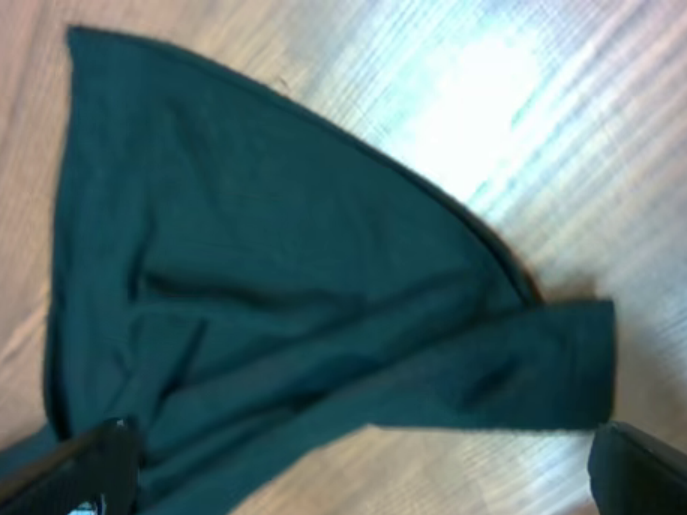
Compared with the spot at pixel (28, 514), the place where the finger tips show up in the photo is higher.
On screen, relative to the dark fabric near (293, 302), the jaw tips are lower.
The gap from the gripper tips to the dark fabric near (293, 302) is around 21.3 cm.
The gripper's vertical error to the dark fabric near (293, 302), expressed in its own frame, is 7.4 cm down.
